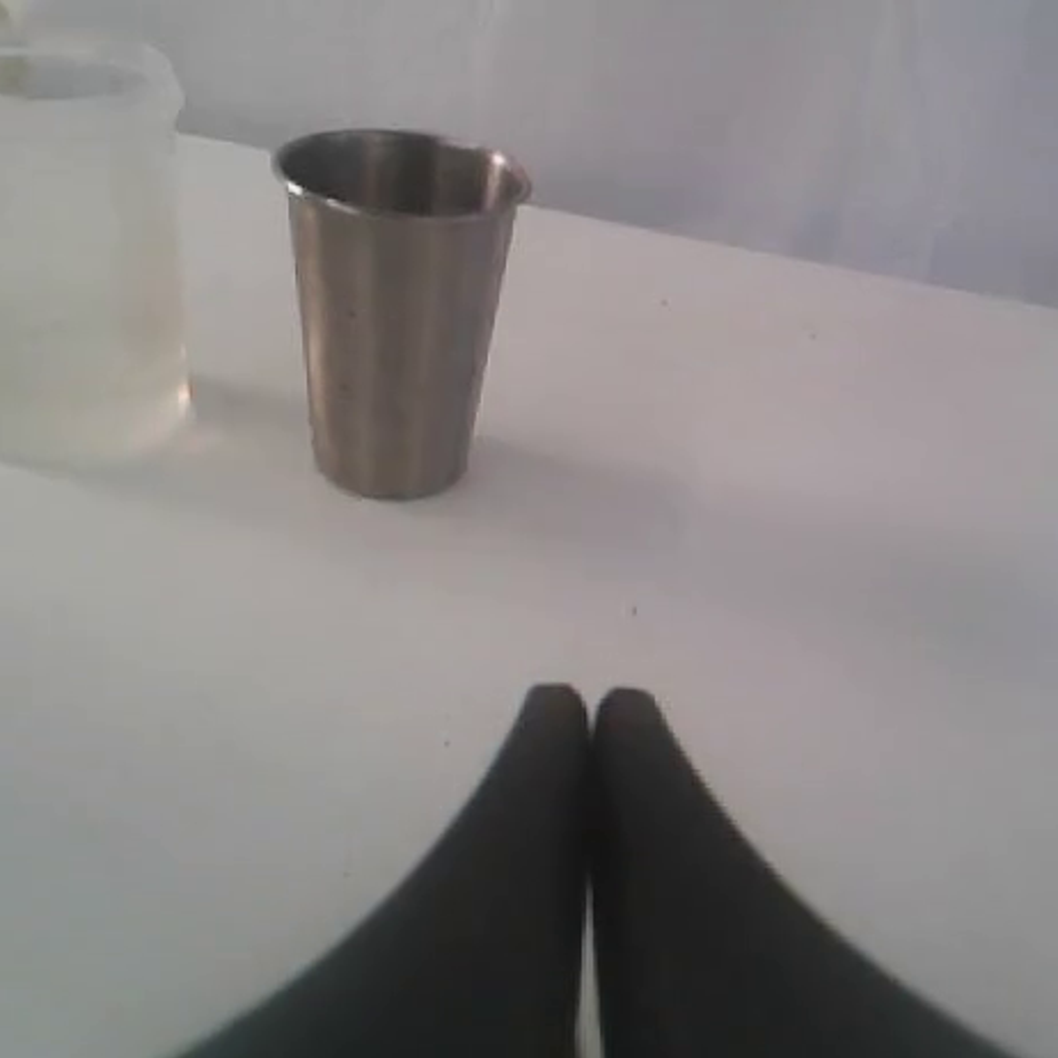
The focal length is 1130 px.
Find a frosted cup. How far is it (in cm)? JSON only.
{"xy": [44, 239], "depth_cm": 39.1}
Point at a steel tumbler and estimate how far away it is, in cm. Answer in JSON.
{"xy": [399, 312], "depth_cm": 38.7}
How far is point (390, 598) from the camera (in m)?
0.402
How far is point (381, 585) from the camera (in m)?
0.408
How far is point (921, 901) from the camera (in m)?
0.317
